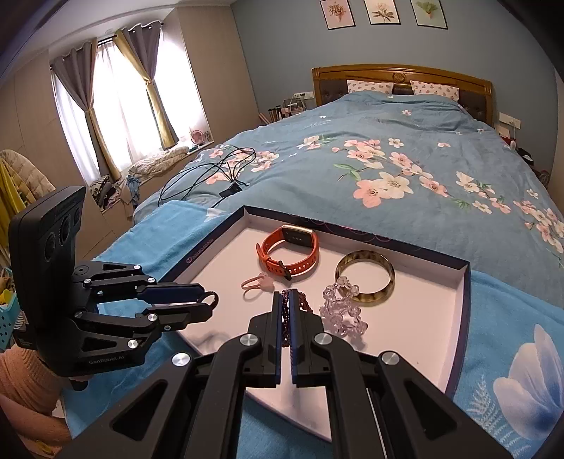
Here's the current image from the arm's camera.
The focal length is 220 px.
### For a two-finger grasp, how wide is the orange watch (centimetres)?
6.6 cm

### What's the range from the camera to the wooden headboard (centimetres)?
166.1 cm

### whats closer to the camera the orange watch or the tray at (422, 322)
the tray

